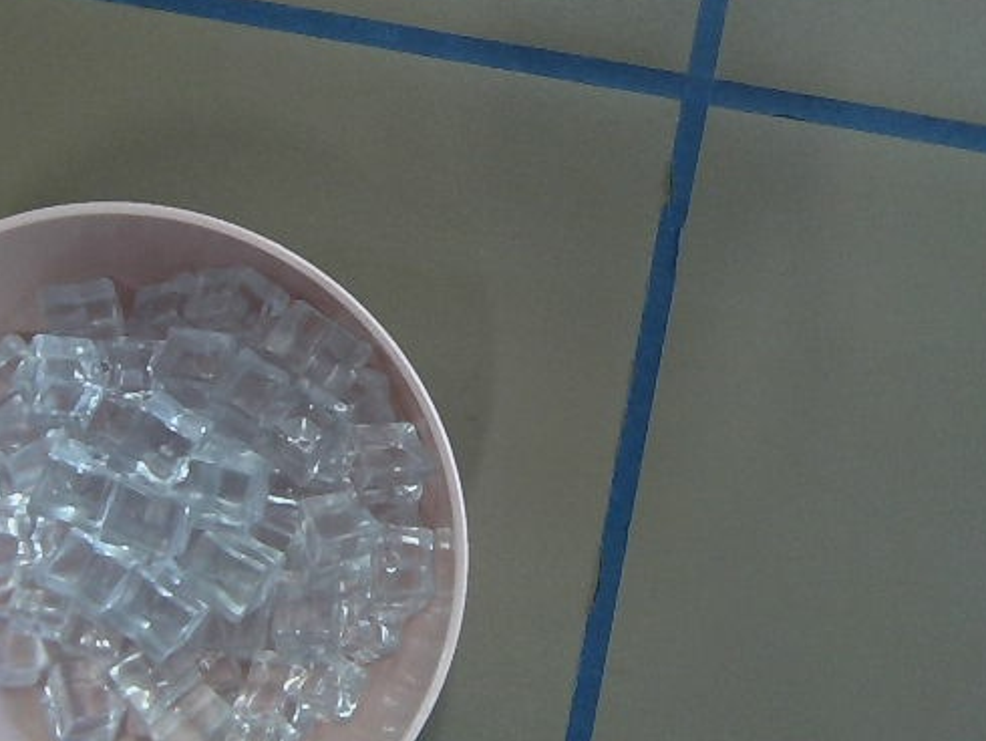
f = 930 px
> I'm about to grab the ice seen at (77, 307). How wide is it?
1.7 centimetres
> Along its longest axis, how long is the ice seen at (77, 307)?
2.5 centimetres
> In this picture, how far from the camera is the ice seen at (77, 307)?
31.2 centimetres
